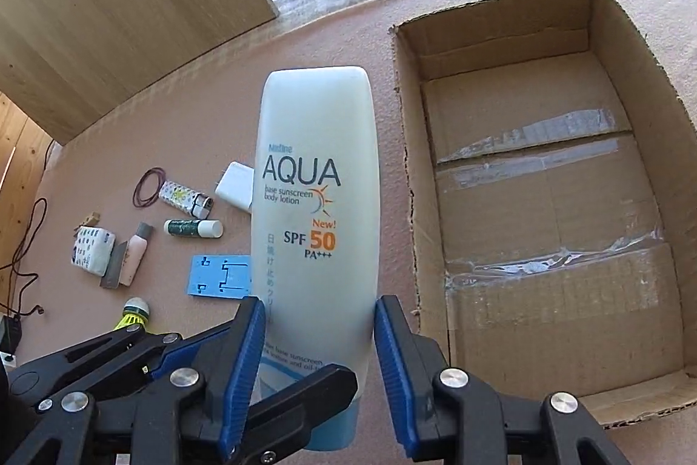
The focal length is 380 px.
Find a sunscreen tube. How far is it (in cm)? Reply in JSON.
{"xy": [317, 160], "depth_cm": 10.8}
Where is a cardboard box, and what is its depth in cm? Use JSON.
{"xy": [573, 259], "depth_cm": 18.6}
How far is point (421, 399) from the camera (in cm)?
7.2
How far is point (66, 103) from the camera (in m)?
0.554
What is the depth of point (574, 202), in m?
0.197
